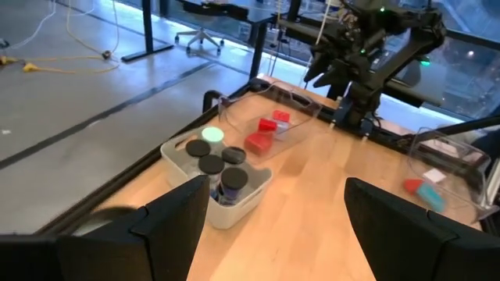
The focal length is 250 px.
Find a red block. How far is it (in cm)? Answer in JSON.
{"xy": [259, 140], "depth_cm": 64.0}
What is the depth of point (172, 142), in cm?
50.4
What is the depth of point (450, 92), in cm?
304.5
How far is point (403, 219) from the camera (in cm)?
7.0
